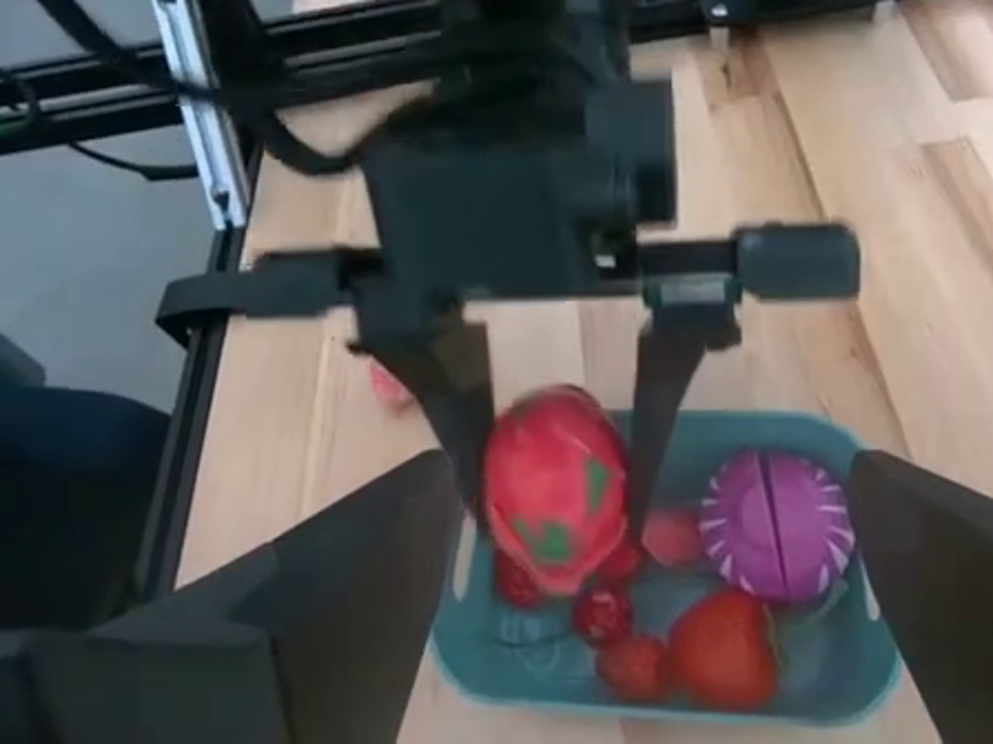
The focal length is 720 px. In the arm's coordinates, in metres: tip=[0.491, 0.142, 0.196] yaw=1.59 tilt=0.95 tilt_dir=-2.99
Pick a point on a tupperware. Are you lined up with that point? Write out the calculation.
Tupperware: pixel (657, 667)
Going straight down, the gripper lands at: (712, 666)
Error right in the image ≈ -0.021 m
Error up in the image ≈ 0.001 m
Image right, in the arm's axes = (cos(yaw), sin(yaw)) = (cos(1.59), sin(1.59)) = (-0.019, 1.000)
Image up, in the arm's axes = (-sin(yaw), cos(yaw)) = (-1.000, -0.019)
Move = error right × image right + error up × image up = -0.021 × (-0.019, 1.000) + 0.001 × (-1.000, -0.019) = (-0.001, -0.021) m
New position = tip + move = (0.491, 0.142) + (-0.001, -0.021) = (0.490, 0.121) m
Distance to move = √((-0.001)² + (-0.021)²) = 0.021 m
Lined up (within 0.02 m)? 0.021 ≥ 0.02, so no
